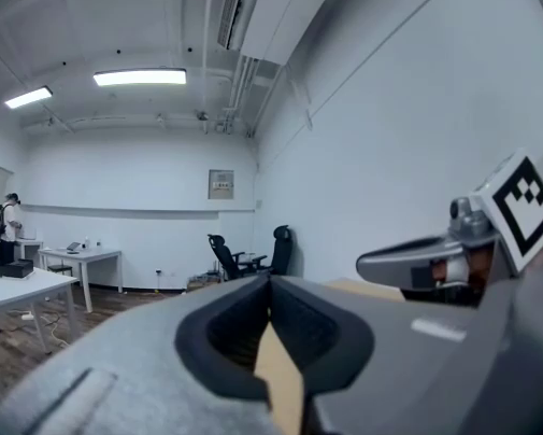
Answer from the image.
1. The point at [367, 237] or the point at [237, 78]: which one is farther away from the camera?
point at [237, 78]
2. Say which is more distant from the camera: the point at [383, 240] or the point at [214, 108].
point at [214, 108]
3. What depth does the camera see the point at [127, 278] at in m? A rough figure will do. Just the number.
2.1
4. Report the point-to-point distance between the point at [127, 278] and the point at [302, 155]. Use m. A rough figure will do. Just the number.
3.3
